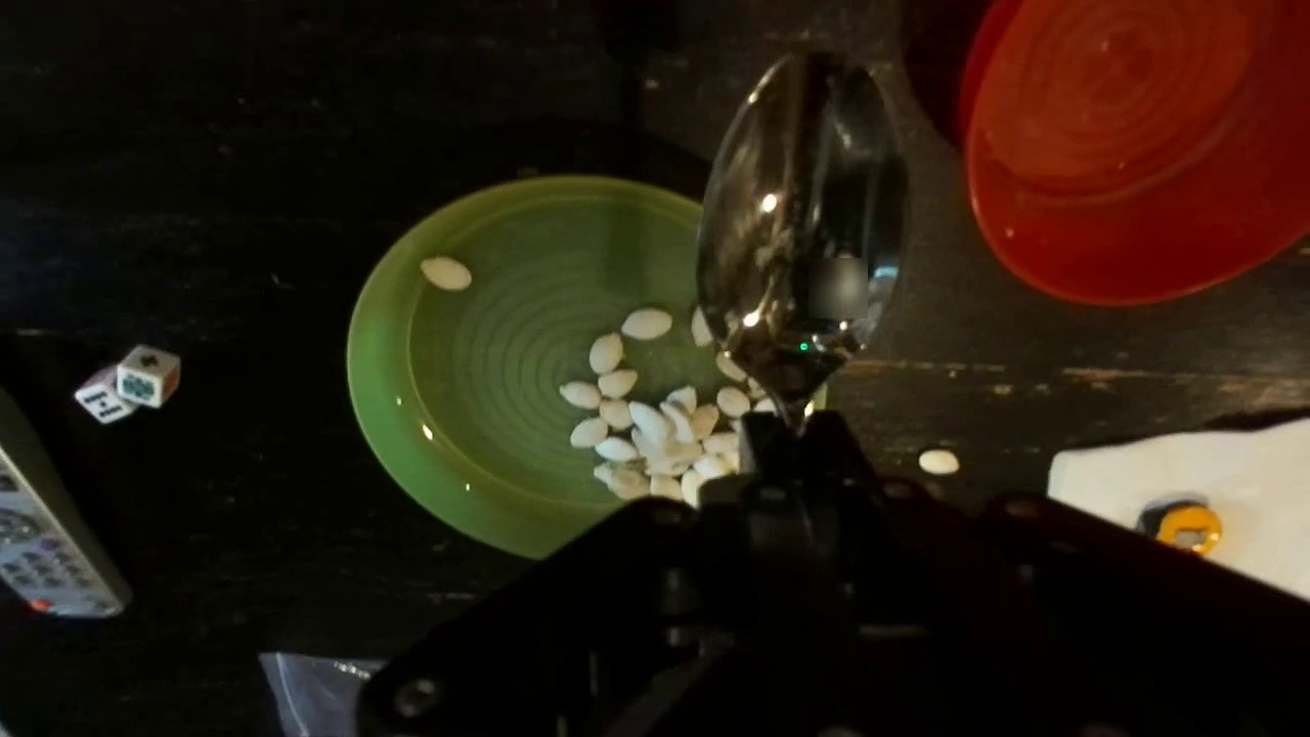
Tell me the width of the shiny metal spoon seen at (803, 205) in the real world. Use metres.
That'd be about 0.041 m.

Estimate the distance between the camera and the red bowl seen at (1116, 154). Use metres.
Roughly 0.253 m.

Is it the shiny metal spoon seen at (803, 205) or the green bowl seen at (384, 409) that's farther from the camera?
The green bowl is further.

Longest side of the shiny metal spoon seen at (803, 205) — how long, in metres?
It's about 0.072 m long.

